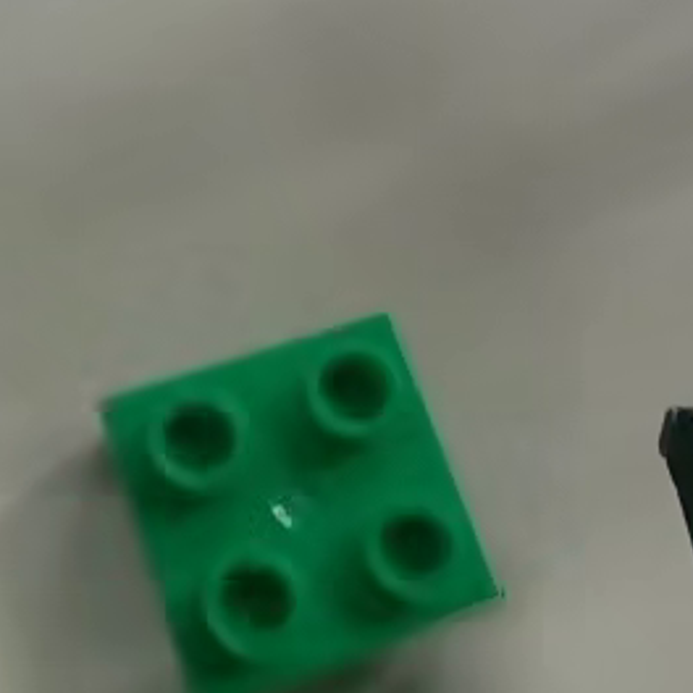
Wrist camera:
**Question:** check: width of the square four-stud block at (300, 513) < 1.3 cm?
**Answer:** No.

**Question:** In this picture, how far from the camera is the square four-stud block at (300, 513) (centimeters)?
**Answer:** 10.4 cm.

